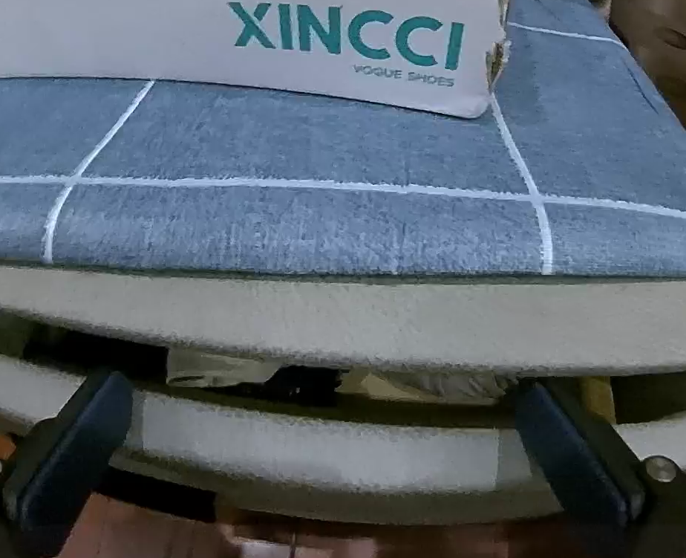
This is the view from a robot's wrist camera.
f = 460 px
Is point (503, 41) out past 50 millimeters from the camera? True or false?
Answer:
true
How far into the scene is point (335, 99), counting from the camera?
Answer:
approx. 140 millimeters
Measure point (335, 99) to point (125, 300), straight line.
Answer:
approx. 89 millimeters
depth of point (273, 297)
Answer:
approx. 106 millimeters
